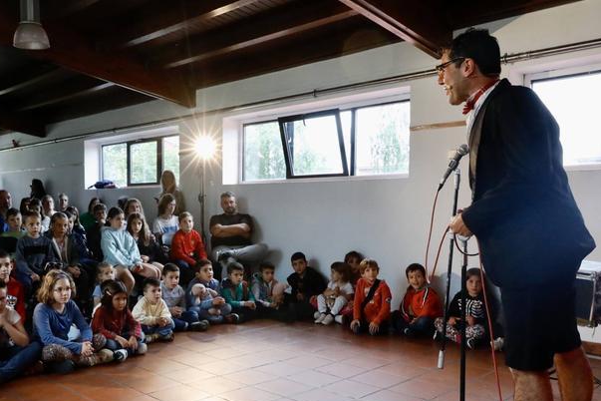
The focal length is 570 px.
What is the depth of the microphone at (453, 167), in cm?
229.1
